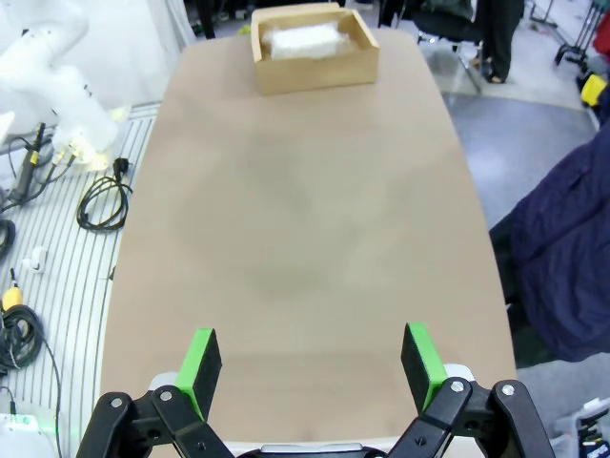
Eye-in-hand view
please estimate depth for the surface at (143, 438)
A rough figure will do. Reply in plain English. Close to 8 cm.
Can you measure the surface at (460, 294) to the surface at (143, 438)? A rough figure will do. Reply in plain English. Approximately 46 cm.
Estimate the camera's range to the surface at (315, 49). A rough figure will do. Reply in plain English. The depth is 68 cm.
